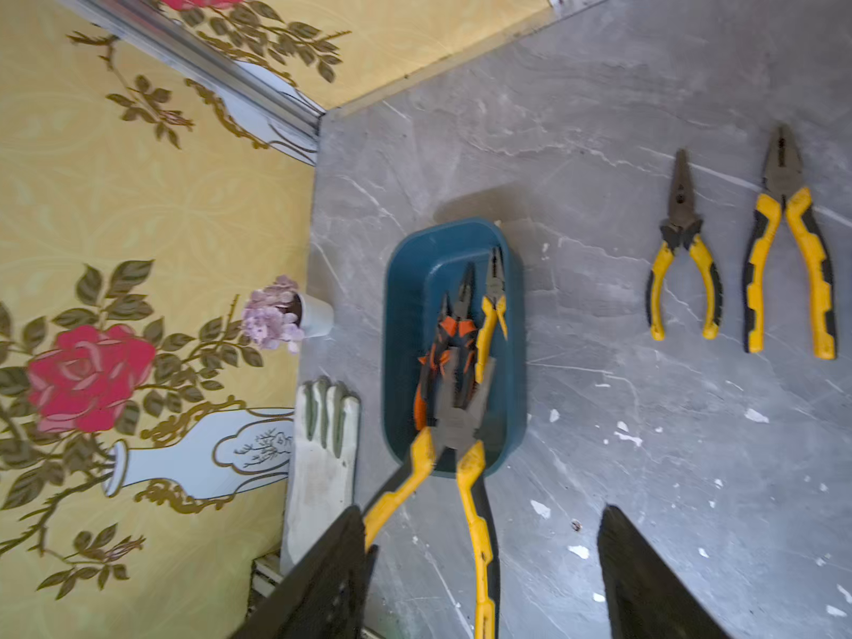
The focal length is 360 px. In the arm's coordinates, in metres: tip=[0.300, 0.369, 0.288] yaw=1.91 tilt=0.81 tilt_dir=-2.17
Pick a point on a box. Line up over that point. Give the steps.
Box: at (405, 310)
Going straight down, the gripper lands at: (637, 426)
Gap right in the picture ≈ -0.248 m
Gap up in the picture ≈ 0.116 m
Picture right, in the arm's axes = (cos(yaw), sin(yaw)) = (cos(1.91), sin(1.91)) = (-0.333, 0.943)
Picture up, in the arm's axes = (-sin(yaw), cos(yaw)) = (-0.943, -0.333)
Move = gap right × picture right + gap up × picture up = -0.248 × (-0.333, 0.943) + 0.116 × (-0.943, -0.333) = (-0.027, -0.272) m
Target = tip + move = (0.300, 0.369) + (-0.027, -0.272) = (0.273, 0.097) m
Length of the move = √((-0.027)² + (-0.272)²) = 0.273 m
Already lined up (within 0.02 m)? 0.273 ≥ 0.02, so no
